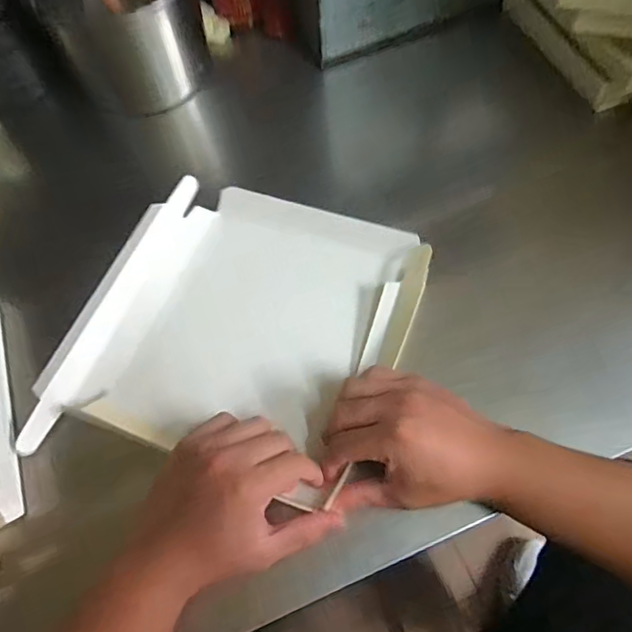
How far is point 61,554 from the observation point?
0.439 m

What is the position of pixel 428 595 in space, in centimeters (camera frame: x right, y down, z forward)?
(22.4, 55.6, 103.9)

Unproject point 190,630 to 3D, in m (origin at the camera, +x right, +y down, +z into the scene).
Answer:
(-0.231, 0.579, 0.975)

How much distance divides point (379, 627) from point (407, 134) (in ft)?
2.994

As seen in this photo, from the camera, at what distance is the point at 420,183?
832 mm

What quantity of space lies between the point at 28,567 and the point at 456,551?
0.895 m

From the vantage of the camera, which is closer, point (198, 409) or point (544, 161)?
point (198, 409)

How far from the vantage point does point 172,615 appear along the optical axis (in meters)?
0.362

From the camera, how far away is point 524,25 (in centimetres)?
64.0

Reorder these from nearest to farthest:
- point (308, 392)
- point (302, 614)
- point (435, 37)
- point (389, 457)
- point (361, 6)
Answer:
point (389, 457) < point (308, 392) < point (361, 6) < point (435, 37) < point (302, 614)

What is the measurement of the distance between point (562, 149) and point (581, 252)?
0.144 m

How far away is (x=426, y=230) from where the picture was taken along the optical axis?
0.861 meters

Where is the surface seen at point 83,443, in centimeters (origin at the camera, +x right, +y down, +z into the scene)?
(-20.3, 11.1, 46.4)

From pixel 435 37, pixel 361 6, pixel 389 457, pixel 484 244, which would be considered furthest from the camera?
pixel 484 244

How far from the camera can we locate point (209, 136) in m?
0.747

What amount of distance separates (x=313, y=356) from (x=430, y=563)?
79.6 centimetres

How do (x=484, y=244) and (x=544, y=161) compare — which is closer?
(x=544, y=161)

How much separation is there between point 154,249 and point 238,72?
1.215ft

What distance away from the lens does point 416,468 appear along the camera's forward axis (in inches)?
14.39

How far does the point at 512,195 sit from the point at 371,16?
0.327 meters

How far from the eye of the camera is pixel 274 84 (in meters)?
0.753

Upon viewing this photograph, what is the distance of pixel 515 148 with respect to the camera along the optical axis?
74.7 centimetres

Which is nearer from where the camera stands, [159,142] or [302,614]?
[159,142]
